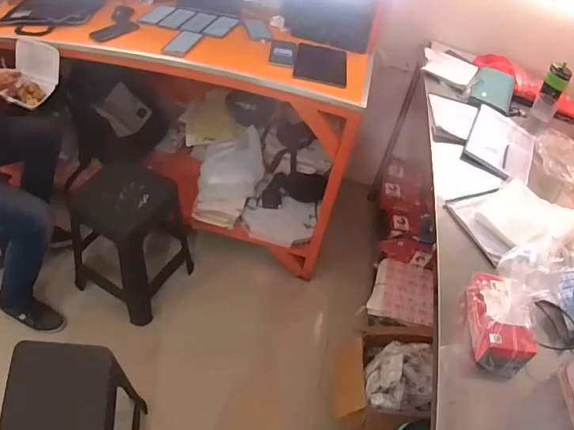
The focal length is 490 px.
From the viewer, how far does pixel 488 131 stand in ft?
4.481

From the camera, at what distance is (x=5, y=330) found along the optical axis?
1.443 metres

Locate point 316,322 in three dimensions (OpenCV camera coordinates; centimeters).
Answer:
(11.4, 41.2, 182.4)

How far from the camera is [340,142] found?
148.0cm

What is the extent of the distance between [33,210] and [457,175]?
4.030 feet

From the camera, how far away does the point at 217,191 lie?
1.774 meters

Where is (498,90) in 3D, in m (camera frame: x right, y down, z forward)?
(0.729, -0.437, 1.517)

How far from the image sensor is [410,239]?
75.45 inches

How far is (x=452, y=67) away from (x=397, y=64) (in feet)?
0.933

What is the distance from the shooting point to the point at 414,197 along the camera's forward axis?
80.79 inches

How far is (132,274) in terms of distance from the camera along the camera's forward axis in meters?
1.534

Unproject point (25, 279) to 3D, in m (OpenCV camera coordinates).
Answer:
(-0.888, 0.210, 1.463)

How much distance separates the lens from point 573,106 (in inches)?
63.54

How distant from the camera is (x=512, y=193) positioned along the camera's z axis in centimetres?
114.7
